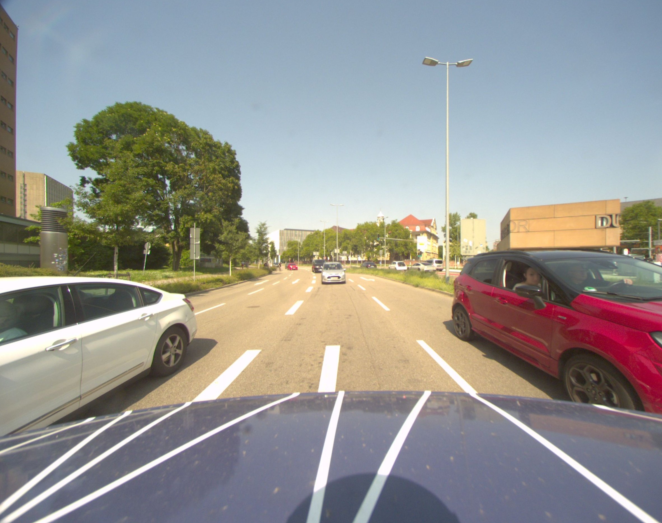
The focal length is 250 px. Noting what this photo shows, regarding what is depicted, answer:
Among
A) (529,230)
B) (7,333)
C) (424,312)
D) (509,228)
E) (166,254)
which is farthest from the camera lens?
(166,254)

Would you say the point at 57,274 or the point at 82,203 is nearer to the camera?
the point at 82,203

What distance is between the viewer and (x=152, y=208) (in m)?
11.6

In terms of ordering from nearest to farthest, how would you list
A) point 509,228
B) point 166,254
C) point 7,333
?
point 7,333
point 509,228
point 166,254

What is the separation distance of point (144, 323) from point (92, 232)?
858 centimetres

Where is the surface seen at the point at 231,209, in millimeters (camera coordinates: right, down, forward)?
(-11776, -6126, 30986)

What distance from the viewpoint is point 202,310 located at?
966cm

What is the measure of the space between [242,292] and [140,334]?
1249 centimetres

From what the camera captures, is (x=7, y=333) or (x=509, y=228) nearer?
(x=7, y=333)

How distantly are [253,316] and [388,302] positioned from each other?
16.6 ft

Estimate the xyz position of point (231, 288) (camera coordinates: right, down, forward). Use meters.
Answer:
(-6.82, 1.89, 17.78)

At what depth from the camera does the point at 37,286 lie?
40.3ft

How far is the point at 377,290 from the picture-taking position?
13915mm

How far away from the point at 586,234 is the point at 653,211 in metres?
86.4

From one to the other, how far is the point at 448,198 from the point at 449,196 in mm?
237

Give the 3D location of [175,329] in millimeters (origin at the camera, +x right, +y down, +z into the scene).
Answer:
(-2266, 997, 3816)

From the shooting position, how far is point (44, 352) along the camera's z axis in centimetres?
225

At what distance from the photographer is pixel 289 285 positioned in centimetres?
1859

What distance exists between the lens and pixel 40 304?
2463mm

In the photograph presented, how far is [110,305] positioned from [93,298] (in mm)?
625

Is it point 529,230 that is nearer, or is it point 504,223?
point 529,230

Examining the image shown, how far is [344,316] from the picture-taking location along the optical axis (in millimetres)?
7667

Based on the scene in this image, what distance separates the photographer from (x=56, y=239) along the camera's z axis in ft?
44.9
